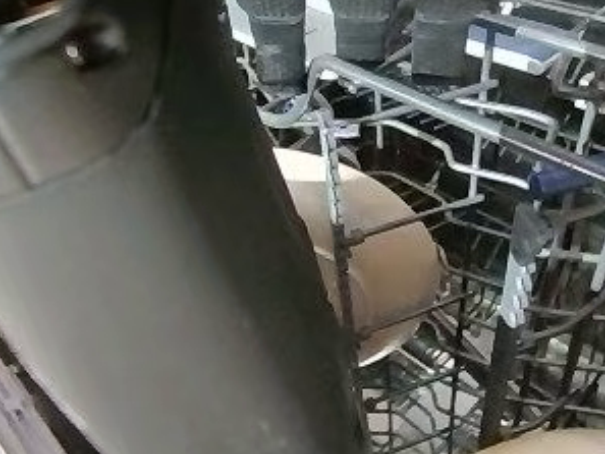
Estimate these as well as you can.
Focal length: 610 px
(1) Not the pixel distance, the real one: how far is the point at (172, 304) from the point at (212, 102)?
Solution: 0.8 inches
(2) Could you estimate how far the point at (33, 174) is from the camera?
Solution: 2.2 inches
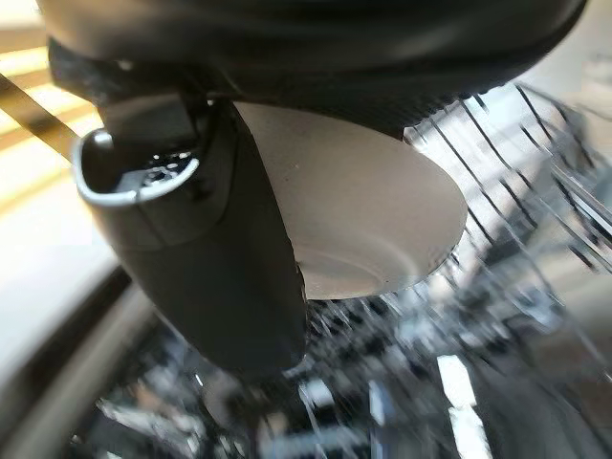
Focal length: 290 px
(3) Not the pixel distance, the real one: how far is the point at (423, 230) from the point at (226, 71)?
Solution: 3.0 inches
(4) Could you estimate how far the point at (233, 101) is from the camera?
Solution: 2.6 inches
